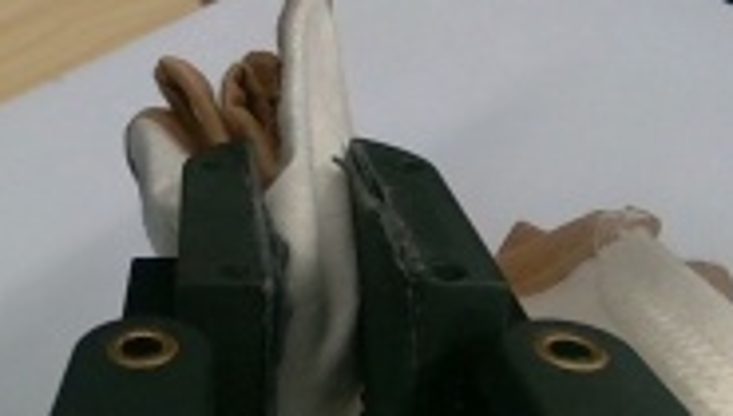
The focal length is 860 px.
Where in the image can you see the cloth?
(311, 176)

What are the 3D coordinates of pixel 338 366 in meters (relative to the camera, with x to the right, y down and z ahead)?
(-0.003, 0.016, 0.089)

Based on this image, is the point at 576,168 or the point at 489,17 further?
the point at 489,17

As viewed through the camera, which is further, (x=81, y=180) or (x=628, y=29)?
(x=628, y=29)

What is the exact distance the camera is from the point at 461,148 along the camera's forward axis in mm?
440

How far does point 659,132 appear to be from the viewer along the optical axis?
1.602 feet

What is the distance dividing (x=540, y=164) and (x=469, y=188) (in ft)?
0.155

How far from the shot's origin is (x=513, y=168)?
0.439m

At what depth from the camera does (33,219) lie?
342 mm

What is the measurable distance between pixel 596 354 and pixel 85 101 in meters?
0.360

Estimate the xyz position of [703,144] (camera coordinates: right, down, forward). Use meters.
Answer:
(0.176, -0.035, 0.491)

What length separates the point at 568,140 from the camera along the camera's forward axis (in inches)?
18.33

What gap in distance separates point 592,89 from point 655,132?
4.1 centimetres

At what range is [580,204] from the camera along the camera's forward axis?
435 millimetres

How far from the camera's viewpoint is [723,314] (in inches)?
4.21

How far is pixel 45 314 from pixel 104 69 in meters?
0.148

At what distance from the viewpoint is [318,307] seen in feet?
0.288
